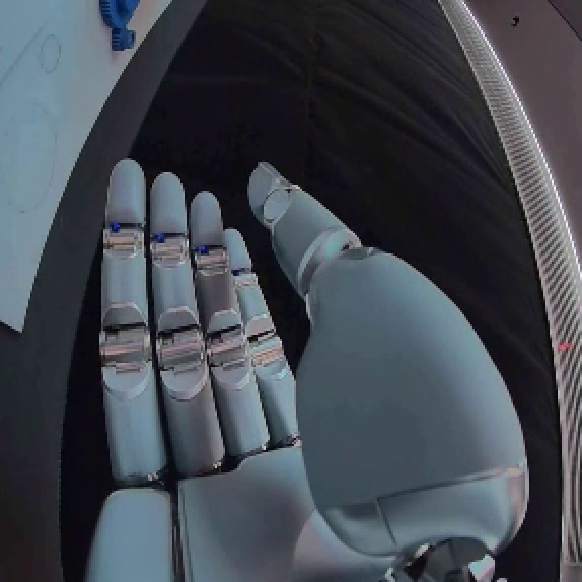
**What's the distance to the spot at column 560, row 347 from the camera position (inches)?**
~35.7 inches

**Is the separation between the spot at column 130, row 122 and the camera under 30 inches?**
Yep

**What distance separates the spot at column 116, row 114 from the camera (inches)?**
~10.5 inches

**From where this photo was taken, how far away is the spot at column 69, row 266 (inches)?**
~9.2 inches

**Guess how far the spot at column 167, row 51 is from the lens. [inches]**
~14.0 inches

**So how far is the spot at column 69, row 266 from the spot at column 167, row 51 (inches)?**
~12.3 inches

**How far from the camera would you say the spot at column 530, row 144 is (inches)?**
~43.8 inches

